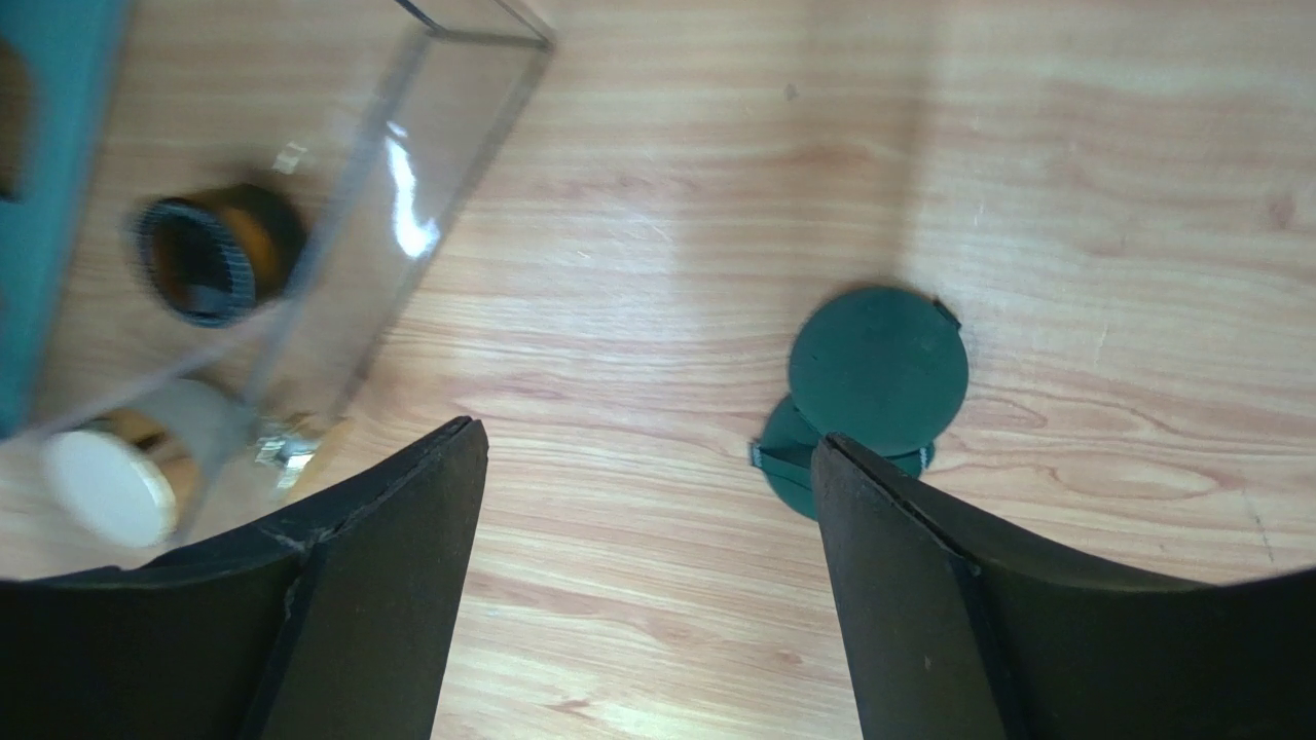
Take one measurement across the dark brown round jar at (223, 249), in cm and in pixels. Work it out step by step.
Actual size ≈ 4.4 cm
Edges: (212, 189), (236, 319)
Apparent size = sqrt((236 - 212)^2 + (319 - 189)^2) = 132 px
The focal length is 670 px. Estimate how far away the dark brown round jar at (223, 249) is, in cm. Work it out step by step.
Depth = focal length * actual size / apparent size = 670 * 4.4 / 132 = 22.3 cm
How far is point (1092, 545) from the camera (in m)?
0.215
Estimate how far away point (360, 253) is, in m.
0.248
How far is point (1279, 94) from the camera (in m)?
0.162
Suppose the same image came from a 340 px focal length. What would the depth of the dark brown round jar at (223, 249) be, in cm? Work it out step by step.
Depth = focal length * actual size / apparent size = 340 * 4.4 / 132 = 11.3 cm
